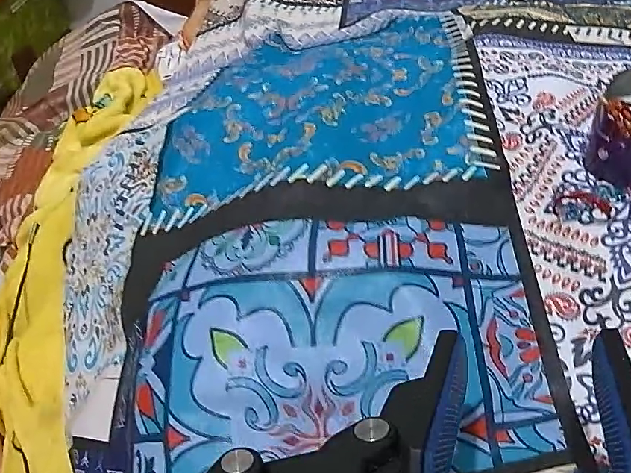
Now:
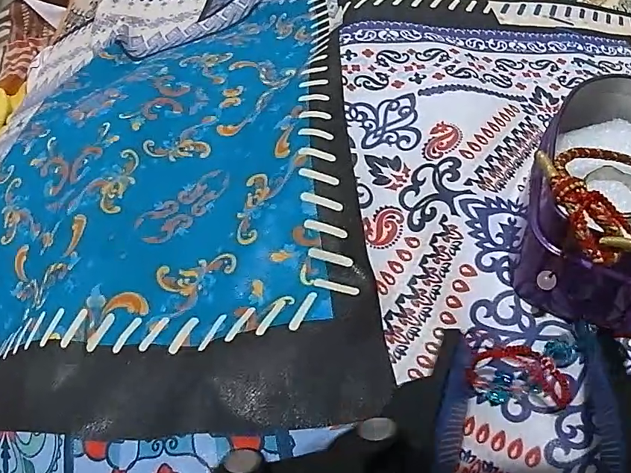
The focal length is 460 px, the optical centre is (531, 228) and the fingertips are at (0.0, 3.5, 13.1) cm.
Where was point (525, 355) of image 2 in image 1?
[591, 196]
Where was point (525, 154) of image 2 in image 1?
[591, 112]
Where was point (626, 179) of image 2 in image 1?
out of view
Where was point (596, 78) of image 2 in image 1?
out of view
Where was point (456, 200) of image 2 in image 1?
[553, 128]
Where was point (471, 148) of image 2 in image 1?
[561, 104]
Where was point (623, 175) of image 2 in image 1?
out of view
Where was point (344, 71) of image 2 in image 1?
[481, 62]
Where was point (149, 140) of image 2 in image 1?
[349, 91]
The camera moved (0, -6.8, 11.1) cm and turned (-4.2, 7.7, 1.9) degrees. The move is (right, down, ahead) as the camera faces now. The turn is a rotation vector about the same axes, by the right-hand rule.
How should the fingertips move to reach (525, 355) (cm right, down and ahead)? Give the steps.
Match in image 1: (591, 196)
Lens distortion: small
With the camera's turn undone = (591, 196) rotated by (4.2, -7.7, -1.9) degrees = (527, 161)
Disparity in y = 161 - 355 = -194 px
Pixels from centre = 161 - 228 = -67 px
Depth = (focal length * move down - pixels from centre * move ahead) / disparity = (460 * (-6.8) - (-67) * 11.1) / (-194) = (-3128 - (-743.7)) / (-194) = -2384.3 / (-194) = 12.3 cm
Right of the camera = (x - centre x) * depth / focal length = (525 - 531) * 12.3 / 460 = -0.2 cm
Down from the camera = (y - centre y) * depth / focal length = (355 - 228) * 12.3 / 460 = 3.4 cm
From the fingertips = (right, down, depth) - fingertips = (-0.2, 3.4, 12.3) - (0.0, 3.5, 13.1) = (-0.2, -0.1, -0.8) cm
If I closed now, would that point be between the fingertips? yes
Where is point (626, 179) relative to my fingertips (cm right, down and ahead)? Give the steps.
Match in image 1: out of view, so can't triangulate
Estimated depth ≈ 14.5 cm
Right of the camera = (x - centre x) * depth / focal length = (626 - 531) * 14.5 / 460 = 3.0 cm
Down from the camera = (y - centre y) * depth / focal length = (179 - 228) * 14.5 / 460 = -1.5 cm
From the fingertips = (right, down, depth) - fingertips = (3.0, -1.5, 14.5) - (0.0, 3.5, 13.1) = (3.0, -5.0, 1.4) cm
If I closed now, would that point be between the fingertips? no
